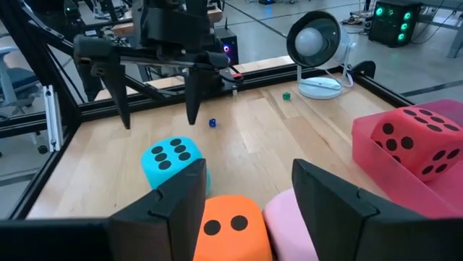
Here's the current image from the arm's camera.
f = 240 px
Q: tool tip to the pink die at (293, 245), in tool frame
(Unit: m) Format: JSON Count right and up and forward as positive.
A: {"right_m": 0.045, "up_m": -0.115, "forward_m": 0.063}
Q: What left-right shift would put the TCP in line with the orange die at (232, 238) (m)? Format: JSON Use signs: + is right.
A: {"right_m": -0.009}
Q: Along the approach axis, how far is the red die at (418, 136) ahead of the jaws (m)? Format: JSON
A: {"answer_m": 0.177}
